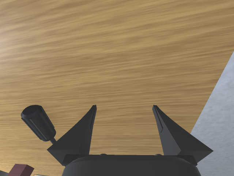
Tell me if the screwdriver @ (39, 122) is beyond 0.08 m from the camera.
yep
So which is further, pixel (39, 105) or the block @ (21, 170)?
block @ (21, 170)
